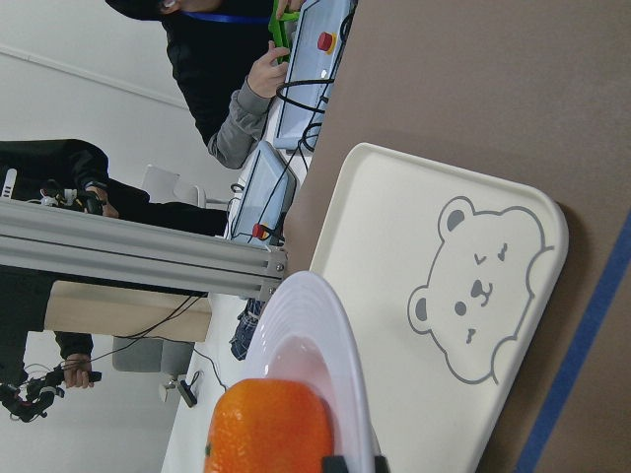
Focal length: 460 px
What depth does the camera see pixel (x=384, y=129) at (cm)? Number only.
43.2
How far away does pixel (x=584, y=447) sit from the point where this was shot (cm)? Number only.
21.8
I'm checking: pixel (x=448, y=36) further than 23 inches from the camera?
no
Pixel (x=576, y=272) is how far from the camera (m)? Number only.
0.238
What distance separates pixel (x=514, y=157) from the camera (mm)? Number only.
289
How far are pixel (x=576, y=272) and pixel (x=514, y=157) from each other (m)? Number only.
0.086
